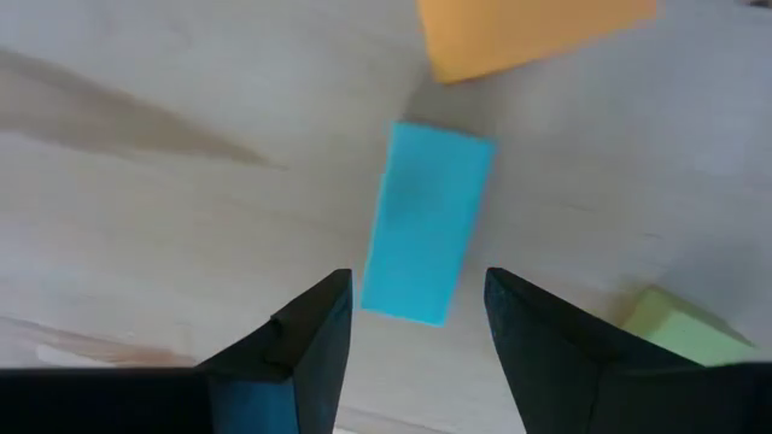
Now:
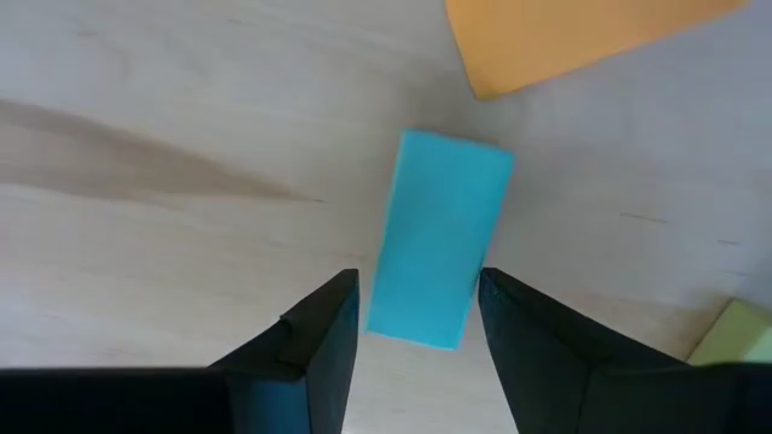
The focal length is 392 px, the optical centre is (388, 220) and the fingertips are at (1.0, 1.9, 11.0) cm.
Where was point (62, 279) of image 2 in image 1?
[41, 226]
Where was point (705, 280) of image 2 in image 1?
[629, 267]
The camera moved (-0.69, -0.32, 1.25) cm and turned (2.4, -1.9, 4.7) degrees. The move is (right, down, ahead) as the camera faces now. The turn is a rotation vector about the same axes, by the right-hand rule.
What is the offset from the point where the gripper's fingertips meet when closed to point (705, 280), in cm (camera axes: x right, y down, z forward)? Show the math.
Match in image 1: (629, 267)
Lens distortion: small
Without the rotation = (629, 267) rotated by (-2.4, 1.9, -4.7) degrees = (652, 264)
Disparity in x = 652 - 705 = -53 px
Pixels from centre = 652 - 388 = 264 px
Depth = (focal length * move right - pixels from centre * move ahead) / disparity = (392 * (-0.69) - 264 * 1.25) / (-53) = (-270.48 - 330) / (-53) = -600.48 / (-53) = 11.3 cm
Right of the camera ~ 9.3 cm
Down from the camera ~ 1.7 cm
From the fingertips = (right, down, depth) - fingertips = (9.3, 1.7, 11.3) - (1.0, 1.9, 11.0) = (8.3, -0.2, 0.3) cm
Between the fingers? no
